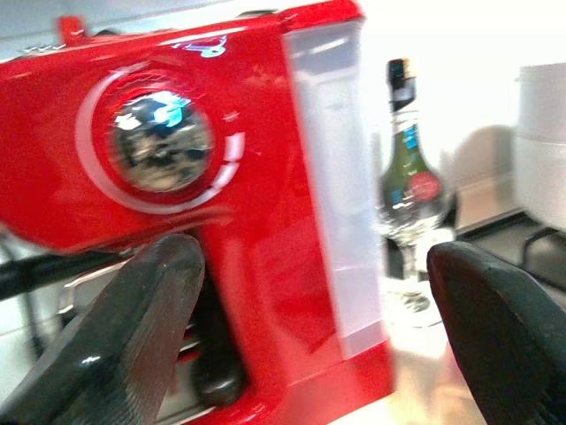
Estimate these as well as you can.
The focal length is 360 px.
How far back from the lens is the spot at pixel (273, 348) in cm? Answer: 23.9
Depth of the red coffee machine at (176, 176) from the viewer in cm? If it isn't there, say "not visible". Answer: 16.9
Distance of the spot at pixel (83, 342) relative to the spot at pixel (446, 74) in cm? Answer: 52.8
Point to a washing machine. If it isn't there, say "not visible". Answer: not visible
